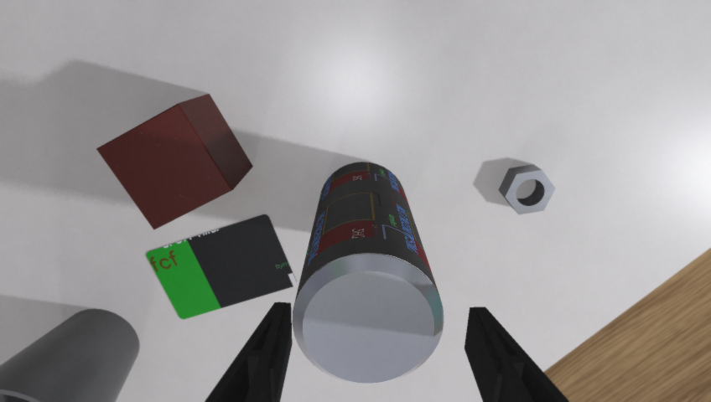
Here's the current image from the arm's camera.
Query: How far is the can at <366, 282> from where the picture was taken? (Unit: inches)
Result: 5.7
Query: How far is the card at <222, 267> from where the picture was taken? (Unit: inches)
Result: 11.5
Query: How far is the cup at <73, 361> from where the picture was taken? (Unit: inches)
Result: 9.9
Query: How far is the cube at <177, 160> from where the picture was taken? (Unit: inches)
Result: 8.7
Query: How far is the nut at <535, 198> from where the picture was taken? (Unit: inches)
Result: 10.6
